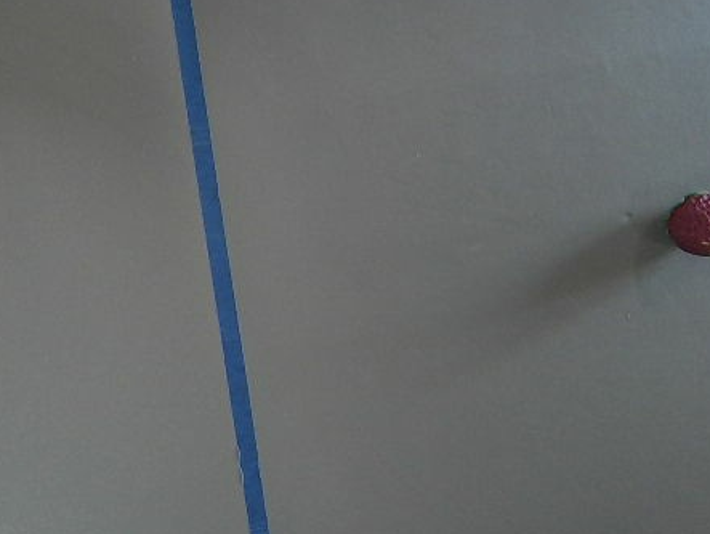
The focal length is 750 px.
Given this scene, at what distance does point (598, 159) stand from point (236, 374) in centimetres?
21.1

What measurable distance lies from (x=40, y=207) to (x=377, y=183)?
6.59 inches

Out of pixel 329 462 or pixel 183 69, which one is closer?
pixel 183 69

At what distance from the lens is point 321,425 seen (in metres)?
0.39

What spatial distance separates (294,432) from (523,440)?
0.385ft

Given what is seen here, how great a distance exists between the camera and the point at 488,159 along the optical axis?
1.227 ft

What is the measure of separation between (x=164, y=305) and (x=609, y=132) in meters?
0.24

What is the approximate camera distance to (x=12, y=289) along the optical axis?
0.36m

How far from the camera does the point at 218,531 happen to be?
1.271 ft

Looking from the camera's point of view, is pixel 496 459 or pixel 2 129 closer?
pixel 2 129

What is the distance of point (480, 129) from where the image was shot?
1.219 feet

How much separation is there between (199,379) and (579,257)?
0.659 ft

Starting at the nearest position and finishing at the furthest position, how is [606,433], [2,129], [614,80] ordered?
1. [2,129]
2. [614,80]
3. [606,433]

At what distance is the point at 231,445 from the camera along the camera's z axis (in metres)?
0.38

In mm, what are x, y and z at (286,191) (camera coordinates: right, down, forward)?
(-34, -37, 367)

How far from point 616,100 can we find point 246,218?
0.19 meters

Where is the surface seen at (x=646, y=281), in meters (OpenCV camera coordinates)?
(0.146, 0.007, 0.389)

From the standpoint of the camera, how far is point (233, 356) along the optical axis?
0.38m

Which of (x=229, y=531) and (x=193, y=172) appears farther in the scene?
(x=229, y=531)

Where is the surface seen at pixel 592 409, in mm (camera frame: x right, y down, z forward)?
(120, 72, 396)

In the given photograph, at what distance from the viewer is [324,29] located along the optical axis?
1.176 feet

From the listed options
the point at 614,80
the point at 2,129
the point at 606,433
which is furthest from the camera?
the point at 606,433

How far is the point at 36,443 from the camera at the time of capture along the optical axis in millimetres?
373
